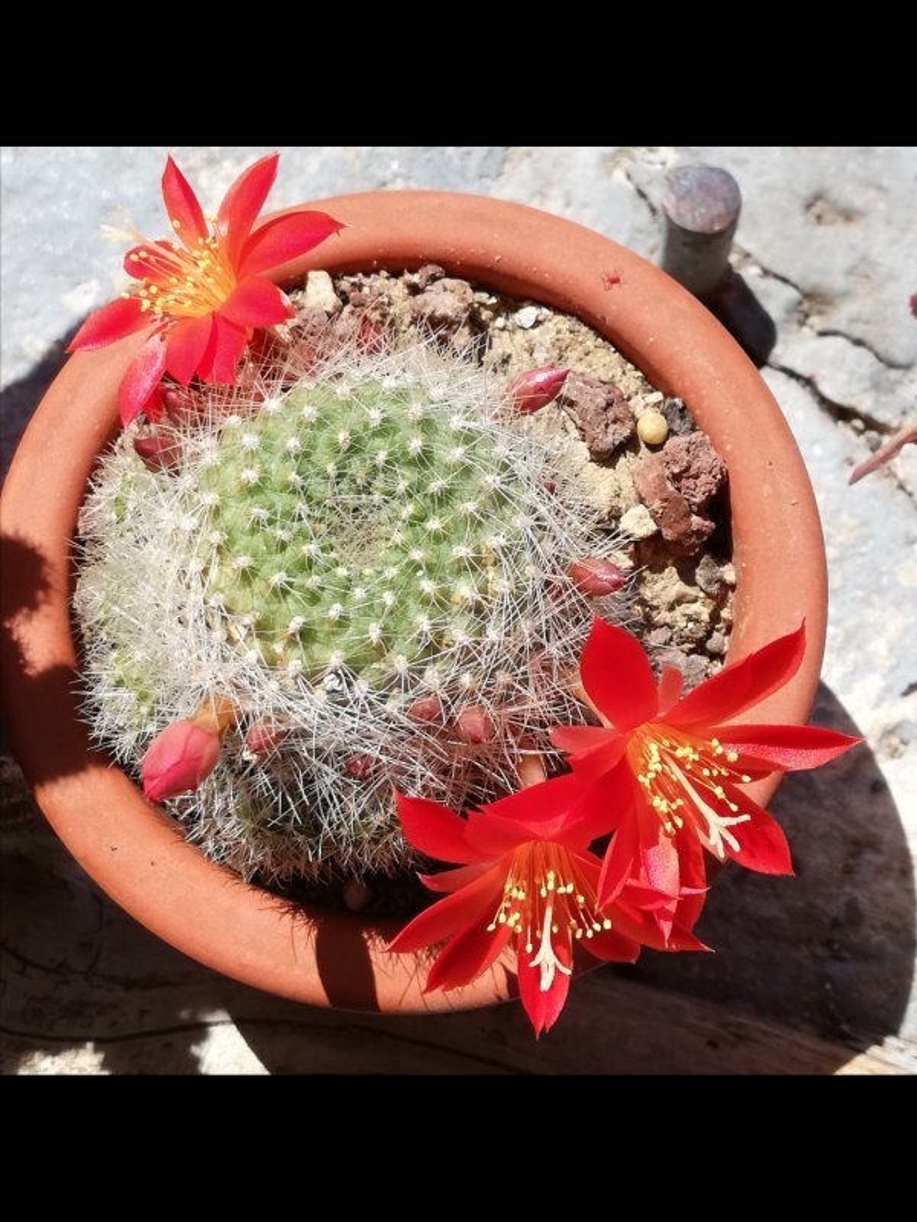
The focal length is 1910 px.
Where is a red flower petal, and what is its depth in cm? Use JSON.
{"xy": [784, 746], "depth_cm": 24.8}
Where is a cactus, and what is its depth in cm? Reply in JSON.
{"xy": [338, 601], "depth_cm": 25.7}
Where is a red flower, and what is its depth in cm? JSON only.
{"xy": [528, 895], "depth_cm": 25.4}
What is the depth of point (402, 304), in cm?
31.8
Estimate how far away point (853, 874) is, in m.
0.362
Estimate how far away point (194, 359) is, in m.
0.266
